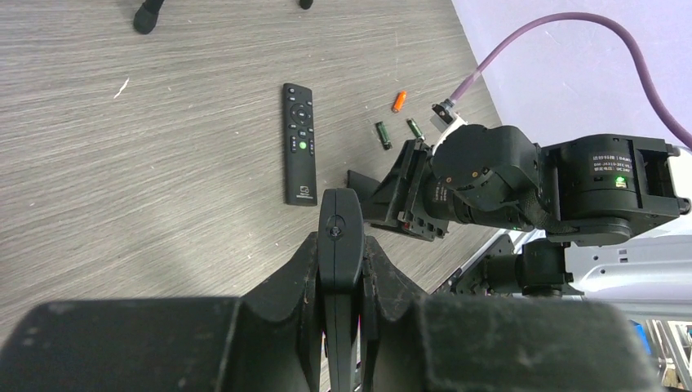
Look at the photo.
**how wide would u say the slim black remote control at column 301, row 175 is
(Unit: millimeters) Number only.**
35

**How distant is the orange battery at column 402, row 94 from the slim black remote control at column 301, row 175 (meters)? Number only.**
0.251

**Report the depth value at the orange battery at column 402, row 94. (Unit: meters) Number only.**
0.565

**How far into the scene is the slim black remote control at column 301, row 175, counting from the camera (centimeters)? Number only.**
41.3

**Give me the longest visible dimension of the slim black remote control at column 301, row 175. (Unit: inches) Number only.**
5.9

